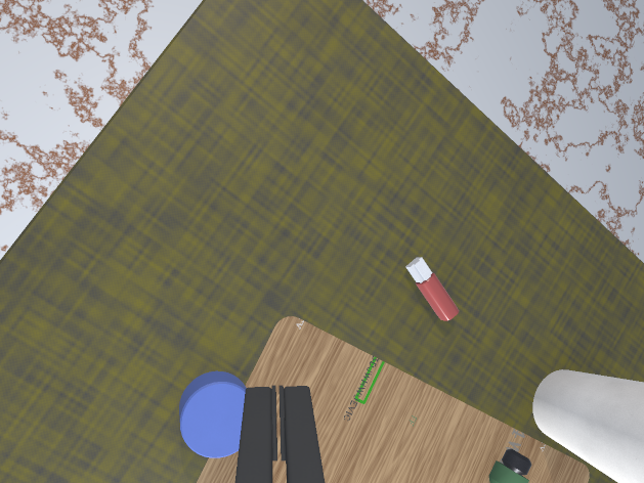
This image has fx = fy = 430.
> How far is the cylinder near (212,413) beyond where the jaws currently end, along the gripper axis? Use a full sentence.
For the fingertips to be even with the cylinder near (212,413), the arm must advance 9.3 centimetres.
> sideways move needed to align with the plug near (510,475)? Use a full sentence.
Seen from the wrist camera, the plug near (510,475) is offset from the fingertips by 17.6 centimetres to the right.
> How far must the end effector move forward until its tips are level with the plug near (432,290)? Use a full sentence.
Along the gripper's pointing direction, the plug near (432,290) lies ahead of the fingertips by 15.6 centimetres.
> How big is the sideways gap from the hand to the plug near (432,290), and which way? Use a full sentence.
To line the gripper up with the plug near (432,290), it needs to move 11.4 centimetres to the right.
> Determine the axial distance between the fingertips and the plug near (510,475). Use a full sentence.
The fingertips would draw level with the plug near (510,475) after a forward move of 13.3 centimetres.
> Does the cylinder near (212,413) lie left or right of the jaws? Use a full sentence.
To center on the cylinder near (212,413), the arm must translate left.
